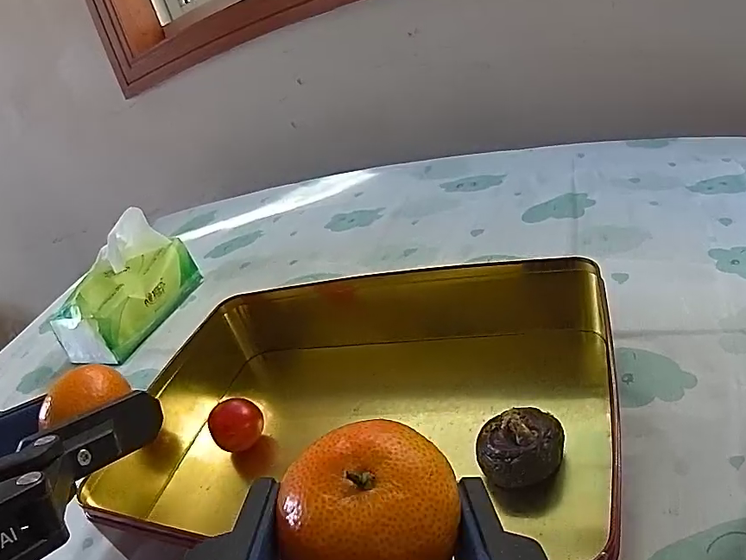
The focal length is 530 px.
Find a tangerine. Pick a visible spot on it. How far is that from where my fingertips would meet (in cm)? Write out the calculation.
Where the fingertips would meet: at (371, 503), depth ≈ 12.9 cm
Tangerine: at (367, 500), depth ≈ 9.8 cm
Ahead = object depth - fingertip depth = 9.8 - 12.9 = -3.1 cm
Right of the fingertips ≈ -0.1 cm
Down from the fingertips ≈ -0.9 cm
Total distance = √(ahead² + right² + down²) = √((-3.1)² + (-0.1)² + (-0.9)²) = 3.2 cm
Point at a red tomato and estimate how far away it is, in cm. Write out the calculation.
Position in the image: (237, 423)
Edge pixels: (215, 444), (255, 404)
Size in pixels = √((255 - 215)² + (444 - 404)²) = 57 px
Actual size ≈ 3.1 cm
Depth = focal length · actual size / size in pixels = 530 · 3.1 / 57 = 28.8 cm
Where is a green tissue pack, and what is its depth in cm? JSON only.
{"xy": [142, 274], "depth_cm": 45.3}
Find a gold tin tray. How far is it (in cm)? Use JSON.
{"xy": [439, 352], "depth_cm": 31.1}
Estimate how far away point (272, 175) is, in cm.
84.5
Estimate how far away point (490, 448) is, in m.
0.214
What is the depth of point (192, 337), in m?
0.313
